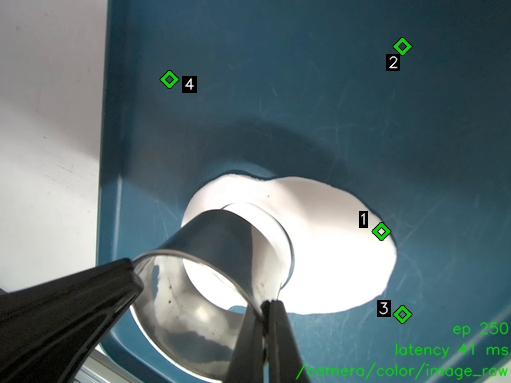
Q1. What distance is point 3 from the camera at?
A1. 128 millimeters

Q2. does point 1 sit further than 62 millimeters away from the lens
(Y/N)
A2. Y

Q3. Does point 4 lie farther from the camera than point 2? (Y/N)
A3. Y

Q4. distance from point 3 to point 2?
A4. 138 millimeters

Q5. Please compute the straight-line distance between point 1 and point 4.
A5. 149 millimeters

